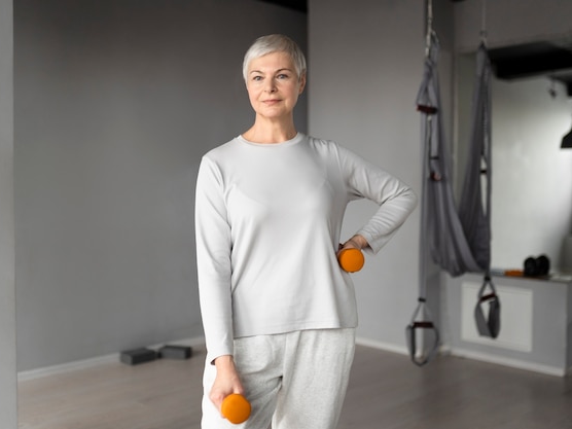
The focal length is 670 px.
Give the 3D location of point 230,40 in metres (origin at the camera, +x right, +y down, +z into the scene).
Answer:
(-0.40, -1.26, 4.83)

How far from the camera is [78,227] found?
4009mm

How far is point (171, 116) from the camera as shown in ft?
14.7

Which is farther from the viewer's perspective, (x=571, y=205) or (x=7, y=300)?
(x=571, y=205)

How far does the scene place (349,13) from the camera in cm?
468

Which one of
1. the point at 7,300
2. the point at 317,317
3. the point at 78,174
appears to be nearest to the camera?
the point at 317,317

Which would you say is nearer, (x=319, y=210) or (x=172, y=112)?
(x=319, y=210)

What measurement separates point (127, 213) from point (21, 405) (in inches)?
54.1

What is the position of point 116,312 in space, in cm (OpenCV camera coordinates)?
(-108, 62, 424)

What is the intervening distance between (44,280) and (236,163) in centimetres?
284

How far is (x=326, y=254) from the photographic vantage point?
1.38 m

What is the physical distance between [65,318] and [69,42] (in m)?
1.63

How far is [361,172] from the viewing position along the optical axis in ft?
4.97

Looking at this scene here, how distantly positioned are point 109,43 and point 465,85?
2.34 meters

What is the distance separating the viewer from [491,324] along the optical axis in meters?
3.71

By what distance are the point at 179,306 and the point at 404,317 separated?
5.04ft

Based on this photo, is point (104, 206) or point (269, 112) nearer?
point (269, 112)

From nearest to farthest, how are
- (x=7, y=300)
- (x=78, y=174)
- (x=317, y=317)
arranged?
(x=317, y=317) → (x=7, y=300) → (x=78, y=174)

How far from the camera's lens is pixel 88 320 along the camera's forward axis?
4.09 metres

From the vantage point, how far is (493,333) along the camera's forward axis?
3.74 meters

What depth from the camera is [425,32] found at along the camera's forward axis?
4271 mm

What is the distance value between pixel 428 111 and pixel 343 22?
5.32 feet

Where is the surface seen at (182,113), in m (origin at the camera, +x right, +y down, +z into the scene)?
(-0.70, -0.69, 4.54)
